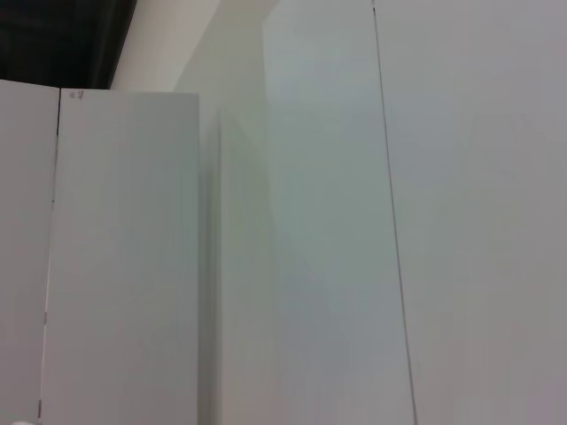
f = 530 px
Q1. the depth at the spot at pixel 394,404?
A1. around 63.7 centimetres

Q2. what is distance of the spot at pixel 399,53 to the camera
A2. around 66.7 centimetres

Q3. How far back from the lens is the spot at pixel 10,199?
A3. around 127.3 centimetres

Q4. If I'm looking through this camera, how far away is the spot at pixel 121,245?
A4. around 132.4 centimetres

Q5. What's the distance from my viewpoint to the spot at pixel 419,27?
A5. around 63.2 centimetres

